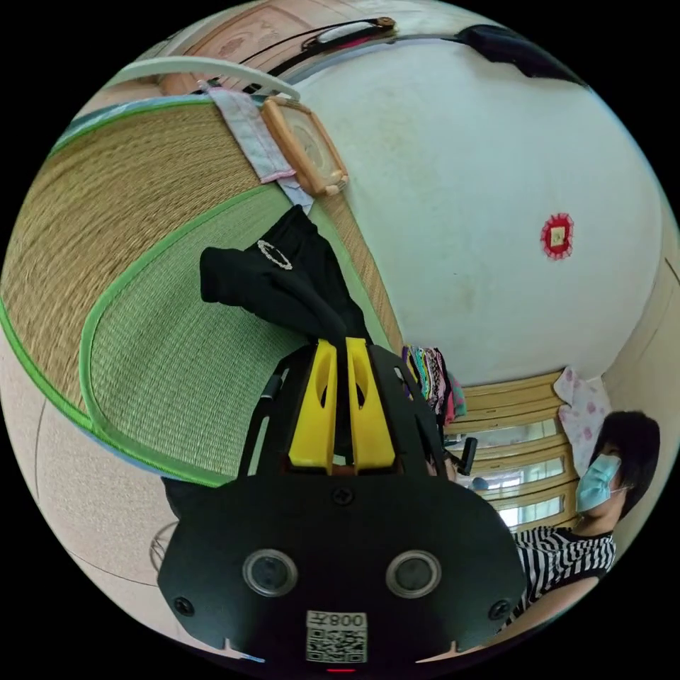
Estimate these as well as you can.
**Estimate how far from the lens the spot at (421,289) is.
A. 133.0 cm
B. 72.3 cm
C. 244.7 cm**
A

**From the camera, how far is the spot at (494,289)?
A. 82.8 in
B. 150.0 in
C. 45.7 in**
C

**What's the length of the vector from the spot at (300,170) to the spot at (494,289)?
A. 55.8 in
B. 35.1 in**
A

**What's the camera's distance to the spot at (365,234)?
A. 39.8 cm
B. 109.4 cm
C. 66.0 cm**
B

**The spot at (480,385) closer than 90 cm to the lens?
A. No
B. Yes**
A

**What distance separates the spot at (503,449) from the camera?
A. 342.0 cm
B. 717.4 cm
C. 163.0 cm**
C

